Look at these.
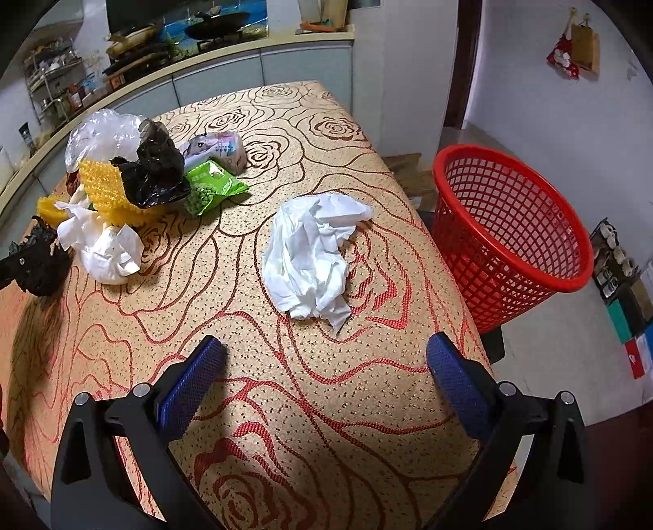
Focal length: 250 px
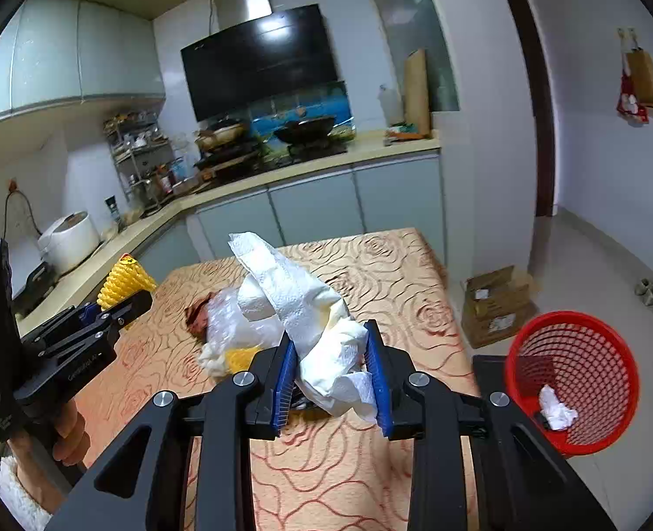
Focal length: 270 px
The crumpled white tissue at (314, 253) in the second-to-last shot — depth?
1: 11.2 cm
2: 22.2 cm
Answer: 1
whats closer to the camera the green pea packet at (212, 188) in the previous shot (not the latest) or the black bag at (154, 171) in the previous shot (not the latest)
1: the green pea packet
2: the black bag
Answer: 2
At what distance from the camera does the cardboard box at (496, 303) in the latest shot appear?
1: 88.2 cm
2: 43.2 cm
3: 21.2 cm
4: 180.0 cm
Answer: 1
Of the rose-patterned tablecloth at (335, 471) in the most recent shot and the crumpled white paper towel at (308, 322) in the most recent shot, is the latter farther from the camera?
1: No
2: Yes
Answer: 1
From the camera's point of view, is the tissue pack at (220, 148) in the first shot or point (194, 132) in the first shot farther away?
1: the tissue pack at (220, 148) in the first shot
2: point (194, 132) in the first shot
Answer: 2
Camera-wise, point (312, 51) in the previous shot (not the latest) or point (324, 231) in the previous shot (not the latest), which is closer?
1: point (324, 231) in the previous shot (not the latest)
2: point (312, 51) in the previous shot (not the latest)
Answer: 1
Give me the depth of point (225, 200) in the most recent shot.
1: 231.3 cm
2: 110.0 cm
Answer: 2
